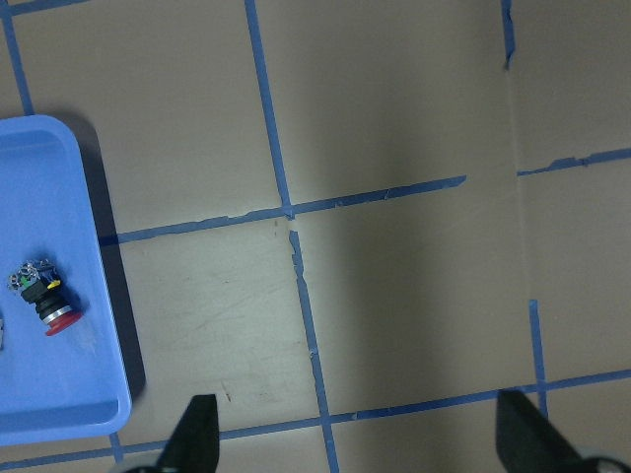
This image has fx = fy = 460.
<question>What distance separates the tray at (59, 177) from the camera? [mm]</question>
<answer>It's about 467 millimetres away.</answer>
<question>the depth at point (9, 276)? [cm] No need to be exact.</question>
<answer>Roughly 48 centimetres.</answer>
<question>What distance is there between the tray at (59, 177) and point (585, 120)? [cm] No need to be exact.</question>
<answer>54 centimetres</answer>
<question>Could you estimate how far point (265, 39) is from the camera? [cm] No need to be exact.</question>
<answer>45 centimetres.</answer>
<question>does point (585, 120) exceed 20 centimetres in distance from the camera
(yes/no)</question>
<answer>yes</answer>
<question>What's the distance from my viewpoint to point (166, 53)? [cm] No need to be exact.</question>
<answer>Somewhere near 45 centimetres.</answer>
